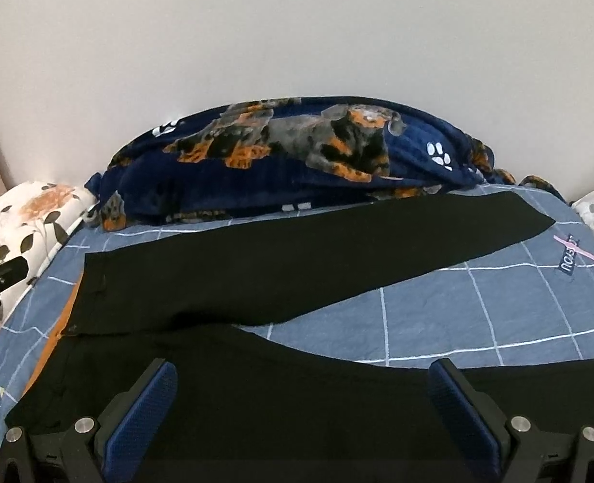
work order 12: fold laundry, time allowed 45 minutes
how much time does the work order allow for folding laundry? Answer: 45 minutes
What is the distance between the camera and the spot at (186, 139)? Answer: 0.532 meters
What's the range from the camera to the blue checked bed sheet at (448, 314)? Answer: 0.296 meters
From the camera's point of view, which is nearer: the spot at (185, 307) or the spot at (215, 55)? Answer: The spot at (185, 307)
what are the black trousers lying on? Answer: they're lying on a bed with a checked sheet.
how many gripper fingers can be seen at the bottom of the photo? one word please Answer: two
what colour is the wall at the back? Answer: off-white
